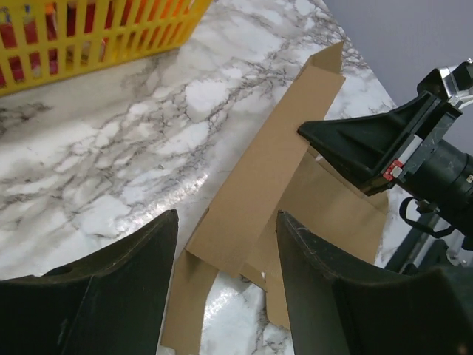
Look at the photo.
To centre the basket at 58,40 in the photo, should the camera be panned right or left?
Left
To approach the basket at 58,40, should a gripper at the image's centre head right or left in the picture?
Left
